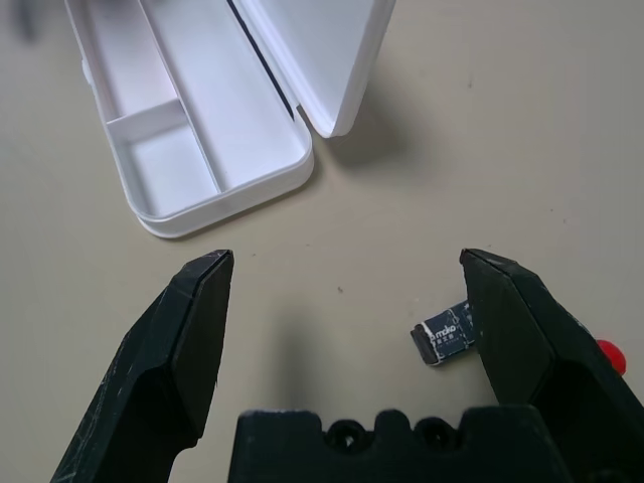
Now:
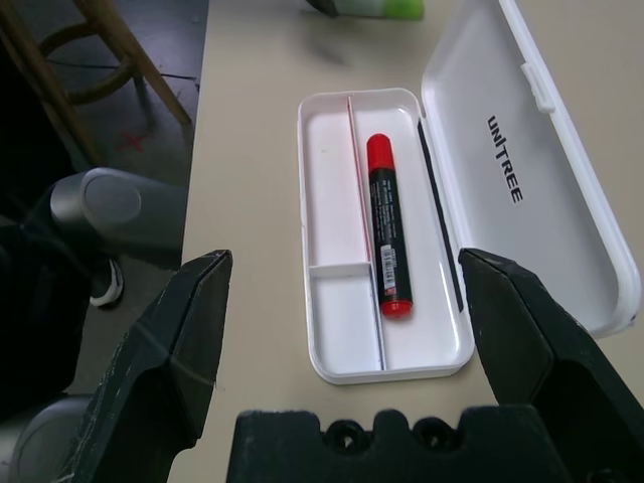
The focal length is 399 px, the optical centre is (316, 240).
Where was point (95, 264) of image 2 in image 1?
out of view
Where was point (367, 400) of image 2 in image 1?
[220, 240]
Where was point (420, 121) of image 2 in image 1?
out of view
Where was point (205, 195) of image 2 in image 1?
out of view
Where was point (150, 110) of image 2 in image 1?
out of view
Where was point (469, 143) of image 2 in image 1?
out of view
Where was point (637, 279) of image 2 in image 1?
out of view
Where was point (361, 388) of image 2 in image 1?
[210, 231]
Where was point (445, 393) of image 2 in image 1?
[301, 204]
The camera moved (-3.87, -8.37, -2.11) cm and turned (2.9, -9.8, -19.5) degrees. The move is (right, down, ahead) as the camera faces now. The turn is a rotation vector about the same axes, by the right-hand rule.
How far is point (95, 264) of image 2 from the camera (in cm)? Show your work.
Same point in image 1: out of view, so can't triangulate
Estimated depth: about 41.1 cm
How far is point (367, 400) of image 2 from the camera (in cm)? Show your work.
Same point in image 1: (220, 240)
Lens distortion: small
With the camera's turn undone = (220, 240) rotated by (-2.9, 9.8, 19.5) degrees = (291, 240)
Shift in y = 240 - 400 = -160 px
Pixels from centre = 240 - 240 = 0 px
Depth = (focal length * move down - pixels from centre * move ahead) / shift = (399 * (-8.37) - 0 * (-2.11)) / (-160) = (-3339.63 - 0) / (-160) = -3339.63 / (-160) = 20.9 cm
